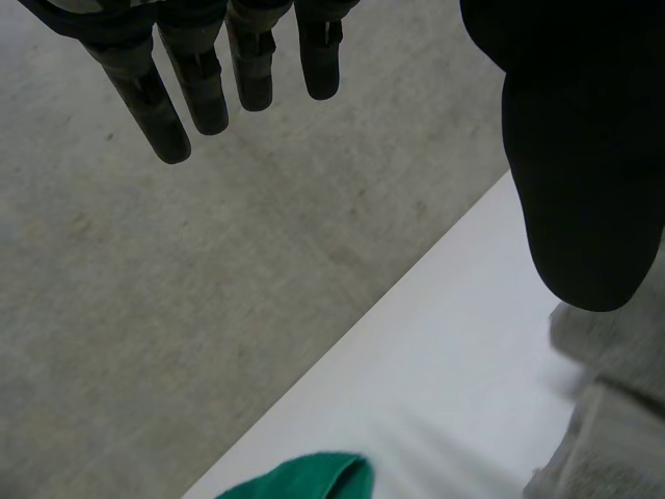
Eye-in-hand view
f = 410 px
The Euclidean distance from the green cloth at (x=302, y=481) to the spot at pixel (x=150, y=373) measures 345 mm.
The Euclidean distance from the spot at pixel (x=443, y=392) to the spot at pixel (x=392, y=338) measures 177 mm.
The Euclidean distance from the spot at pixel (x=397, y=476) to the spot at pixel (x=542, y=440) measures 126 mm.
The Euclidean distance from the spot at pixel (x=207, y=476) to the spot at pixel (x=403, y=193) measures 583 mm.
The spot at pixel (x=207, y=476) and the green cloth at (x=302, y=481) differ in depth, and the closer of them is the green cloth at (x=302, y=481).
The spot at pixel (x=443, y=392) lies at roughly 393 mm from the camera.
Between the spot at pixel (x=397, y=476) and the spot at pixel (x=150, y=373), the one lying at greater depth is the spot at pixel (x=150, y=373).
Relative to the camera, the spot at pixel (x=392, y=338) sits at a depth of 567 mm.
